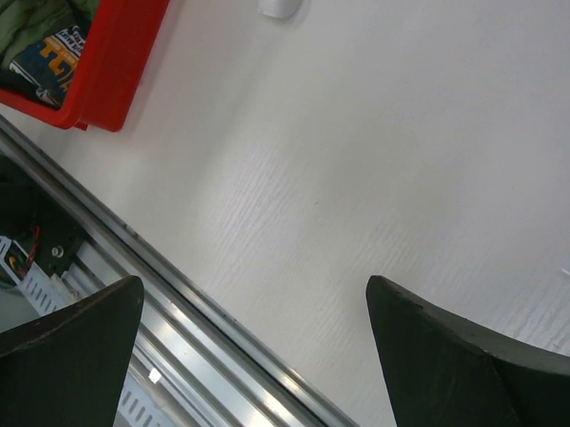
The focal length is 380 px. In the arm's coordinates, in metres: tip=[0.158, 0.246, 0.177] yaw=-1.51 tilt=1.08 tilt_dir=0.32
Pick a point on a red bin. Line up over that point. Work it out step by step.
Red bin: at (124, 29)
Where the gripper would land: (344, 286)
Offset right in the picture: about -0.196 m
Offset up in the picture: about 0.248 m
Picture right, in the arm's axes = (cos(yaw), sin(yaw)) = (cos(-1.51), sin(-1.51)) = (0.061, -0.998)
Picture up, in the arm's axes = (-sin(yaw), cos(yaw)) = (0.998, 0.061)
Move = offset right * picture right + offset up * picture up = -0.196 * (0.061, -0.998) + 0.248 * (0.998, 0.061) = (0.236, 0.211) m
Goal = tip + move = (0.158, 0.246) + (0.236, 0.211) = (0.394, 0.457) m
Distance to move = sqrt(0.236^2 + 0.211^2) = 0.317 m
Lined up to begin with (within 0.02 m)? 0.317 >= 0.02, so no
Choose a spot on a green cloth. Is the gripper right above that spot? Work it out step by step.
Green cloth: at (13, 24)
Where the gripper would land: (344, 286)
Offset right in the picture: about -0.329 m
Offset up in the picture: about 0.274 m
Picture right, in the arm's axes = (cos(yaw), sin(yaw)) = (cos(-1.51), sin(-1.51)) = (0.061, -0.998)
Picture up, in the arm's axes = (-sin(yaw), cos(yaw)) = (0.998, 0.061)
Move = offset right * picture right + offset up * picture up = -0.329 * (0.061, -0.998) + 0.274 * (0.998, 0.061) = (0.253, 0.345) m
Goal = tip + move = (0.158, 0.246) + (0.253, 0.345) = (0.411, 0.591) m
Distance to move = sqrt(0.253^2 + 0.345^2) = 0.428 m
Lined up (within 0.02 m)? 0.428 >= 0.02, so no
